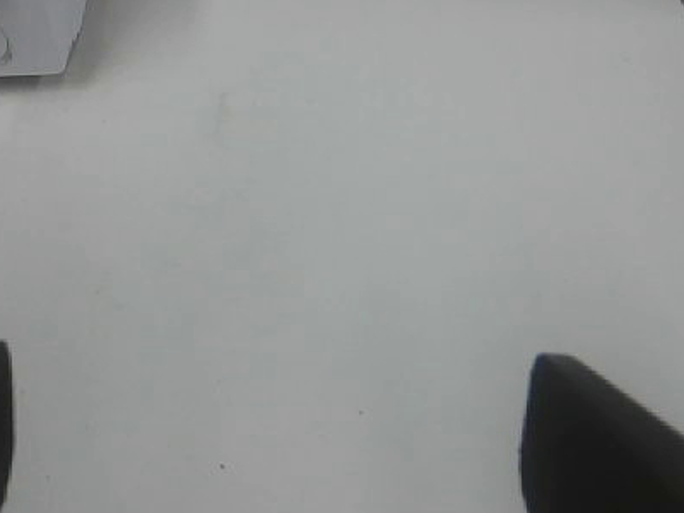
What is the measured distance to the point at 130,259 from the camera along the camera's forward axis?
0.44 m

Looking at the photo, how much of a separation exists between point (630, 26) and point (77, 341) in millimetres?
393

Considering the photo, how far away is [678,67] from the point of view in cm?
53.0

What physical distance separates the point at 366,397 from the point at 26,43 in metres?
0.29

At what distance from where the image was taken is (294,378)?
0.39 meters

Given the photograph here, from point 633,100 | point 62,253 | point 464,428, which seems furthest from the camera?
point 633,100

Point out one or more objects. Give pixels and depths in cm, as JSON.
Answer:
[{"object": "worktop", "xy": [327, 147], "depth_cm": 48.6}]

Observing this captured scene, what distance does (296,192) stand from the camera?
1.525ft

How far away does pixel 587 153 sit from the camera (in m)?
0.48

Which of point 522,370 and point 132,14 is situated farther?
point 132,14

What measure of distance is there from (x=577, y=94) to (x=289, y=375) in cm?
25.3

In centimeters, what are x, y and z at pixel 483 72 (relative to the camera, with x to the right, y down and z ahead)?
(8.7, -11.3, 52.8)

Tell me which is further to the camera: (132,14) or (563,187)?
(132,14)

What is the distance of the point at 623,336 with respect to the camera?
41.0cm

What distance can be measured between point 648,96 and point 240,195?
0.816ft

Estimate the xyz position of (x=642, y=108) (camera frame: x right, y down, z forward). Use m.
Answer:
(0.173, -0.086, 0.507)

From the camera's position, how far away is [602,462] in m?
0.10

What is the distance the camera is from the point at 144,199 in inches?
18.22
